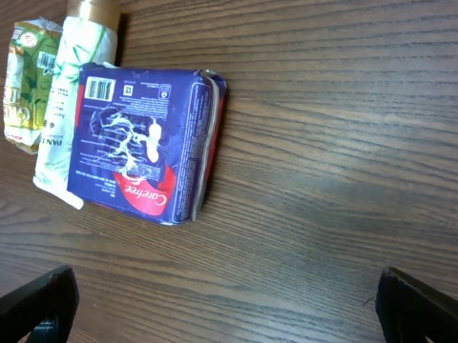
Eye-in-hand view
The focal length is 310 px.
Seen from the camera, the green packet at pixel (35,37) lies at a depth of 30.5 cm.
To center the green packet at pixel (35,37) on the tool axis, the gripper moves 19.0 cm left and 6.5 cm up.
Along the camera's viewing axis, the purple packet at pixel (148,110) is 24.1 cm out.
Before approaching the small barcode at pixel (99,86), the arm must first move 10.7 cm left and 2.8 cm up.
